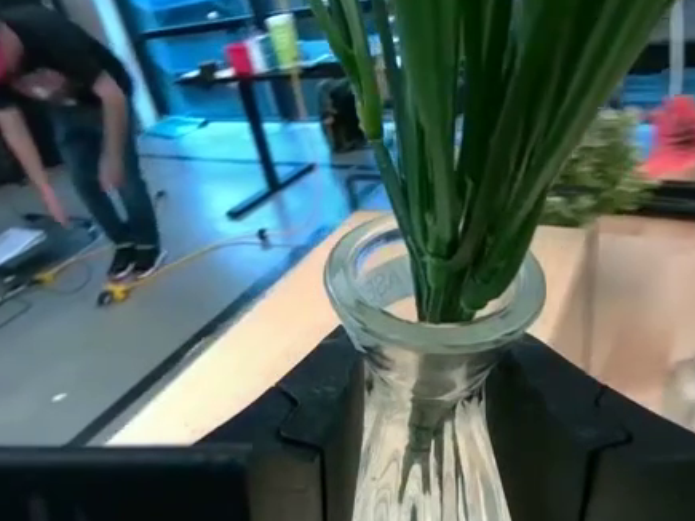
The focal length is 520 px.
Input: Nearer to camera: the point at (29, 326), or the point at (16, 242)?
Output: point at (29, 326)
Input: Next, the distance between the point at (556, 373) and the point at (230, 136). Give it in meters. Digits only.
Output: 4.26
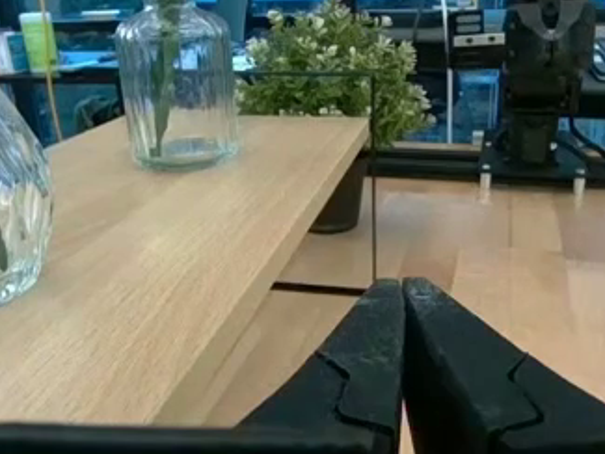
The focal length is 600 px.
Input: Nearer to camera: the point at (278, 62), or the pale-wood shelf at (161, 240)?
Output: pale-wood shelf at (161, 240)
Input: Next, the distance between the pale-wood shelf at (161, 240) and the point at (200, 341). Give it in meters. Digits only.
Output: 0.08
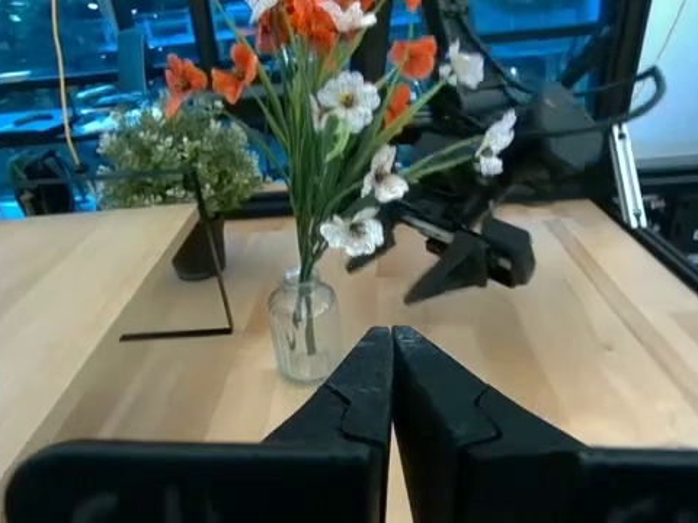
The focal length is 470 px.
Input: Nearer to camera: the vase at (304, 327), or the point at (135, 131)?
Output: vase at (304, 327)
Input: Next, the distance between the vase at (304, 327) and the point at (259, 208). Give it in meters. Digits only.
Output: 0.44
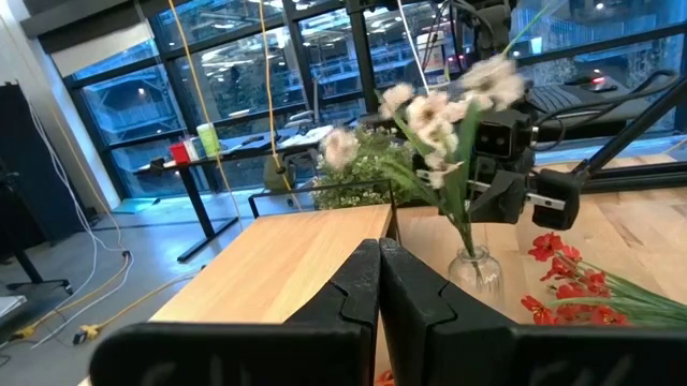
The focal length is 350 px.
Input: Nearer to camera: the point at (484, 36), or the vase at (474, 267)?
Output: vase at (474, 267)
Input: Next, the distance between the vase at (474, 267) and the point at (484, 36). Give it in meters. Digits only.
Output: 0.33
